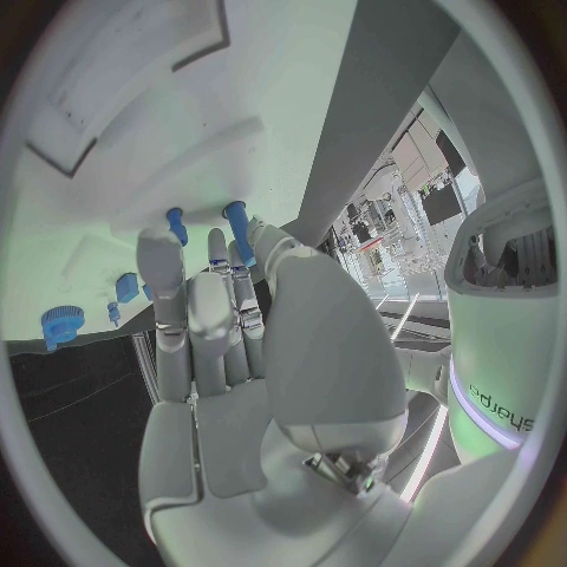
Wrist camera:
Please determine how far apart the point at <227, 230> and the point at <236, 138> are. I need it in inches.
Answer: 4 in
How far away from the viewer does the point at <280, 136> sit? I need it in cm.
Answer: 9 cm
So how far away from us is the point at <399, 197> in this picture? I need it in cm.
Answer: 194 cm
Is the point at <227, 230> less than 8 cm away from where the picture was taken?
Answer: nope
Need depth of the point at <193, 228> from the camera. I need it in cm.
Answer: 13 cm
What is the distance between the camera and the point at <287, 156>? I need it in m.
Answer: 0.12 m
